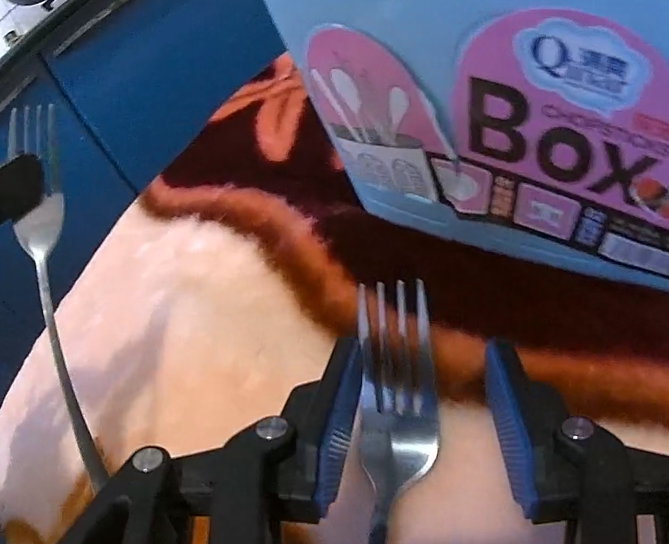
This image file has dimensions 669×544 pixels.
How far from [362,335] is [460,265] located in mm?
44

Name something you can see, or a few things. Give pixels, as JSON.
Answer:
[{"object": "fork", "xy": [40, 230]}]

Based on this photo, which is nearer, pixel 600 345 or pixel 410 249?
pixel 600 345

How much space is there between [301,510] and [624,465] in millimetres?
60

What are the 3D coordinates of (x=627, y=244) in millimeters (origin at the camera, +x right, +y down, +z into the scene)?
(86, -7, 104)

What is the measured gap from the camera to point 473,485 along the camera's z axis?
0.103 meters

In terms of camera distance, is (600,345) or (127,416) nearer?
(600,345)

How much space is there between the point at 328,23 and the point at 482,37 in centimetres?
4.9

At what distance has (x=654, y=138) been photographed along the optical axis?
7.3 centimetres

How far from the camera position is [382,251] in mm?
170

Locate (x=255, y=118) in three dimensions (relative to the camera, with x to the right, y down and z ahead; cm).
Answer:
(-6.1, -11.0, 29.6)

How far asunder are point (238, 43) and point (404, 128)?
0.595m

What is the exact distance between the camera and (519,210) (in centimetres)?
12.2

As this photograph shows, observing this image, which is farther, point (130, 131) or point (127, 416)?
point (130, 131)

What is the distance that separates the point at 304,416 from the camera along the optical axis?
0.089 m

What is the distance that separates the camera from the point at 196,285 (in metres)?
0.205

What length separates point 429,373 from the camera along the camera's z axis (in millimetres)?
125

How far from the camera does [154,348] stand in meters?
0.193
